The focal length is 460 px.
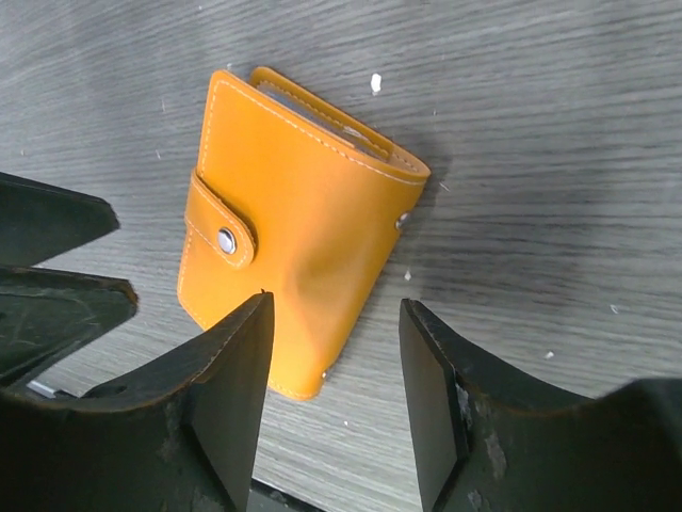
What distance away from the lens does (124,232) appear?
0.241 m

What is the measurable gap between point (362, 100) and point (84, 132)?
6.45 inches

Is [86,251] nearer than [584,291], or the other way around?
[584,291]

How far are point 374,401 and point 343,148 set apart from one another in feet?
0.336

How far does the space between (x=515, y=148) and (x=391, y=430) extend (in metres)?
0.117

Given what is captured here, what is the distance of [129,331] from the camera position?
27.2 centimetres

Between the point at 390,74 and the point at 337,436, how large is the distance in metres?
0.148

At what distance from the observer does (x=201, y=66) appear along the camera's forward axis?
17.6cm

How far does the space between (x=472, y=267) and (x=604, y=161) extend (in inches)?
1.81

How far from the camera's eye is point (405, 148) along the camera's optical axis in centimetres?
14.1

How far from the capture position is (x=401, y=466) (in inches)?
7.28

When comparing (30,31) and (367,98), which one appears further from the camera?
(30,31)

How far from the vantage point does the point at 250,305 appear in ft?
0.442

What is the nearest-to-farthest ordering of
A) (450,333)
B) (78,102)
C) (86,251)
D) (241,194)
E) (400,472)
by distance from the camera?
(450,333)
(241,194)
(400,472)
(78,102)
(86,251)

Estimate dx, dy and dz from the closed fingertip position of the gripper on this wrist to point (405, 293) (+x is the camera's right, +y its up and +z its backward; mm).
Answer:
(25, 5, -8)

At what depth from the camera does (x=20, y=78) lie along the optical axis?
25.1 cm

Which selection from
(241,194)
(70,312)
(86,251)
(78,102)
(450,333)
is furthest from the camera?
(86,251)

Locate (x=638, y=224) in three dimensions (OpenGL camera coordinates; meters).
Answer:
(0.074, 0.008, -0.114)

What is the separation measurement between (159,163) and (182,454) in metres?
0.166

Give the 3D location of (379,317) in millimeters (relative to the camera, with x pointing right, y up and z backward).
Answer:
(14, -22, -167)

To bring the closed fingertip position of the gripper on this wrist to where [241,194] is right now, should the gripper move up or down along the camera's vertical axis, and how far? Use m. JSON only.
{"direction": "up", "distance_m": 0.038}

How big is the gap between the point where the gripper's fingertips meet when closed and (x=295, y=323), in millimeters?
21

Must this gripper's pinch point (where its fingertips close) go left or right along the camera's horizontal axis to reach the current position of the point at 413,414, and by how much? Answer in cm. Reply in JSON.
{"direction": "right", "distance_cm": 2.2}

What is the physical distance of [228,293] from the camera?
17.8cm

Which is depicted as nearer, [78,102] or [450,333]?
[450,333]

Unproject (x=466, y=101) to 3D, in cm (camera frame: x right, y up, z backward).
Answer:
(3.5, 4.3, -12.7)

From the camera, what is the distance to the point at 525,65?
0.116m
